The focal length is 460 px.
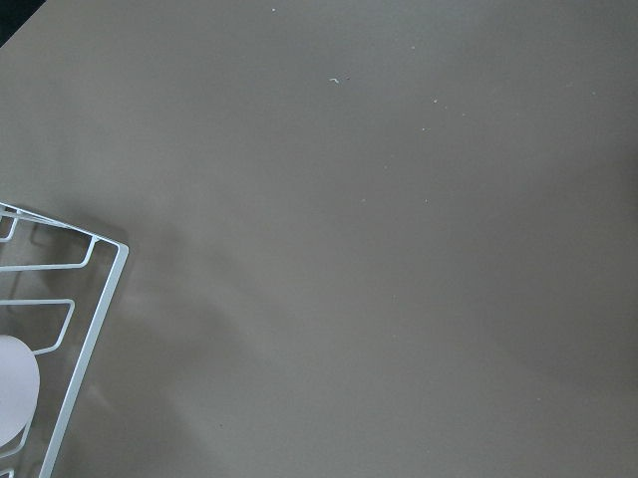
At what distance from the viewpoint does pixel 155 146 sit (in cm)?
40.5

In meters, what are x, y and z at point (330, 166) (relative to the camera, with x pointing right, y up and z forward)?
(0.009, 0.062, 0.381)

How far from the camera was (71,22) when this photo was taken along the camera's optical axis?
1.412 ft

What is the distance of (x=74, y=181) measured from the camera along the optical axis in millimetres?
411

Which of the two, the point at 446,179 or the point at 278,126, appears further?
the point at 278,126

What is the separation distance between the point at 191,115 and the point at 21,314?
0.229 meters

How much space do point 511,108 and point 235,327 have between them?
28.1 cm

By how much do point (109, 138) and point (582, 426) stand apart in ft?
1.464

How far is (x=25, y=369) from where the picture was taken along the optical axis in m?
0.303

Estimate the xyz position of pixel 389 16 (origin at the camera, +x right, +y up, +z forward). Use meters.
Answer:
(0.058, 0.189, 0.388)

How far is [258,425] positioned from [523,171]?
28.7 cm

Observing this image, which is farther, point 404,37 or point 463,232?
point 404,37

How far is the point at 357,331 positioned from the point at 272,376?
7.7 cm

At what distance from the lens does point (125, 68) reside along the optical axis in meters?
0.417

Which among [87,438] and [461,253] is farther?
[87,438]

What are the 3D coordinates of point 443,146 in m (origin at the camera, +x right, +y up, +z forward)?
(0.099, 0.076, 0.370)

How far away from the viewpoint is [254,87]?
0.398 m

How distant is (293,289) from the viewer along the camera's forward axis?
37.4cm

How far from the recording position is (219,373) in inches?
14.74

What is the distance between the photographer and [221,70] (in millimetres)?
404

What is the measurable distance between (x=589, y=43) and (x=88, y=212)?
1.436ft
